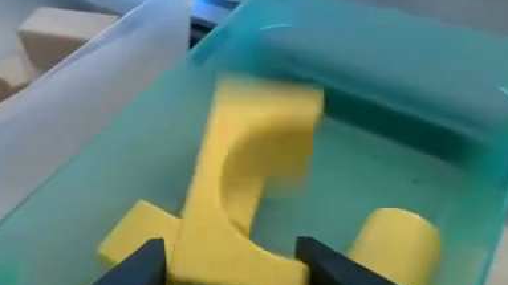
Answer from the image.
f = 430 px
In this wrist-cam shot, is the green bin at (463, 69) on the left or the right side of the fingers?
right
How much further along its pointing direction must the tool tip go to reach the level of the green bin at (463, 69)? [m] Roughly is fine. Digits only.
0.09
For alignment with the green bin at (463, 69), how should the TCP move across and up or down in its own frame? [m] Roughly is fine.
right by 0.10, up by 0.04
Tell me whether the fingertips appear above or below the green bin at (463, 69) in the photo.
below
